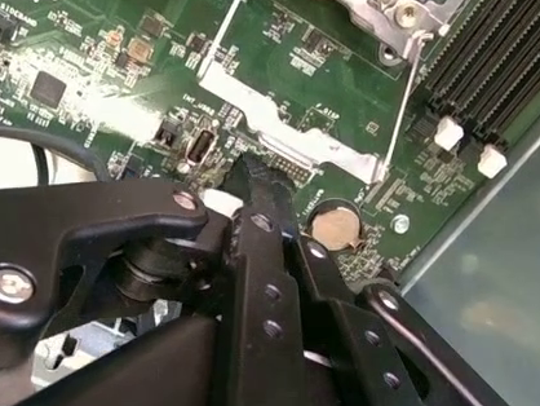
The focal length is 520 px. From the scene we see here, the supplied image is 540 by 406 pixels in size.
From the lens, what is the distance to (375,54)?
0.19 m

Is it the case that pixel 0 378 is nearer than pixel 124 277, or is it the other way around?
pixel 0 378

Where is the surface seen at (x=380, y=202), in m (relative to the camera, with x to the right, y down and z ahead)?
(0.044, 0.000, 0.213)

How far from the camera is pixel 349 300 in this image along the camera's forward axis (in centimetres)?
11.6

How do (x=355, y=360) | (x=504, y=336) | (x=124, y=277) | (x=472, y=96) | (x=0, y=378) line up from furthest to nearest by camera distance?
(x=472, y=96)
(x=504, y=336)
(x=124, y=277)
(x=355, y=360)
(x=0, y=378)

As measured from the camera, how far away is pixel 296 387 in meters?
0.07

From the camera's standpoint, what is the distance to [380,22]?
178 millimetres

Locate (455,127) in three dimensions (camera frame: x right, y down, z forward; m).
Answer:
(0.063, -0.026, 0.182)

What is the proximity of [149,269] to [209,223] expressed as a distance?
20mm

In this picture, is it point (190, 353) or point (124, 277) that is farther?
point (124, 277)

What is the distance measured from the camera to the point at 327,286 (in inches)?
4.57

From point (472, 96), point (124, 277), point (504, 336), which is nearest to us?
point (124, 277)

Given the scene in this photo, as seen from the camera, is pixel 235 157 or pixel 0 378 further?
pixel 235 157

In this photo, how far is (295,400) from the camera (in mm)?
70

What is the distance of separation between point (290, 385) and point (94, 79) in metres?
0.15

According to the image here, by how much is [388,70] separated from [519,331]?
0.10 meters

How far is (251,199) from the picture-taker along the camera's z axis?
0.453 feet

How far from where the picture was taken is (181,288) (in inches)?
4.57

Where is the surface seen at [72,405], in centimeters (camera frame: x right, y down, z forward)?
(-2.3, 2.4, 5.8)

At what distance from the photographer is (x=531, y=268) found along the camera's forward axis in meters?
0.17

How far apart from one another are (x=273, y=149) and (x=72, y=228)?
0.404ft

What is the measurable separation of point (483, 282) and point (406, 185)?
0.154 ft
